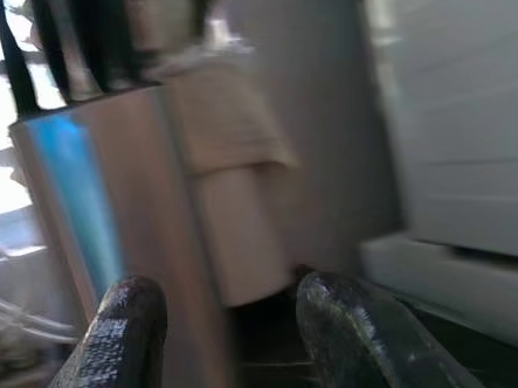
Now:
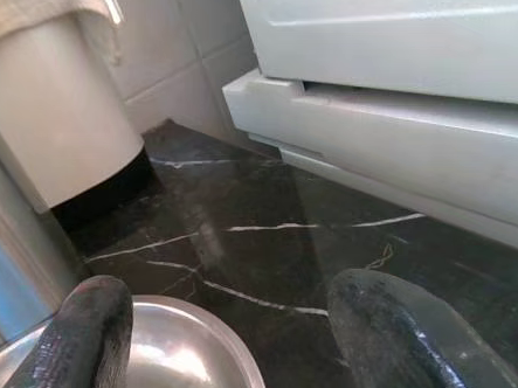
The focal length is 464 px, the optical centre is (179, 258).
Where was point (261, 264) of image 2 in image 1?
out of view
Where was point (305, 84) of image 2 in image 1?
[456, 250]
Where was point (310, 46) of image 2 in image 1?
[468, 217]
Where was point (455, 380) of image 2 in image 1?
on the gripper
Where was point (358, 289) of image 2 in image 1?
on the gripper
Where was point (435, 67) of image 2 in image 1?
out of view
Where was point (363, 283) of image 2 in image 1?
on the gripper
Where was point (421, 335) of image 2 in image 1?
on the gripper
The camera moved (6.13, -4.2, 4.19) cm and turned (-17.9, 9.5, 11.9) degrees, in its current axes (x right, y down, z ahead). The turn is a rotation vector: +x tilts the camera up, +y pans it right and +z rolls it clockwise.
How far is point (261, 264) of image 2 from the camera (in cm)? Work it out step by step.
In image 1: out of view, so can't triangulate
Estimated depth ≈ 28.7 cm
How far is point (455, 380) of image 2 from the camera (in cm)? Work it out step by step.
In image 1: it moves with the camera, so can't triangulate
Estimated depth ≈ 6.1 cm
